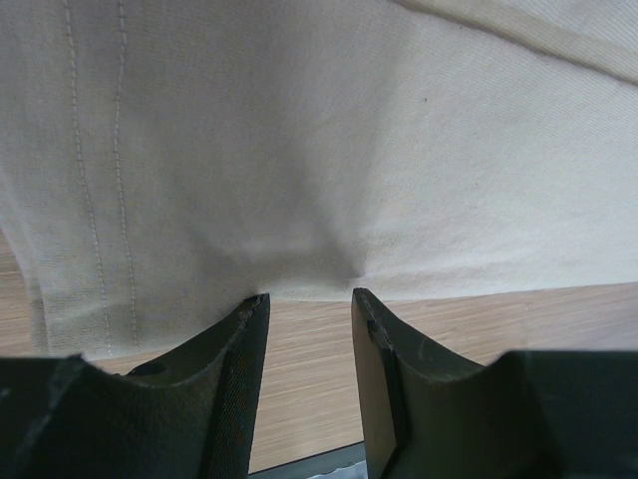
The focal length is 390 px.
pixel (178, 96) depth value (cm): 9.3
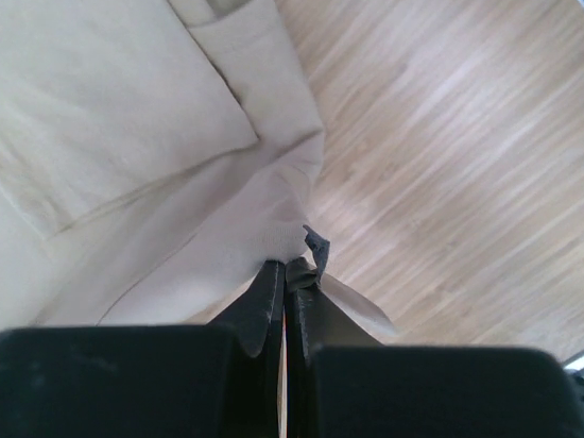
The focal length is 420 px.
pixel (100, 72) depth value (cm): 25.5
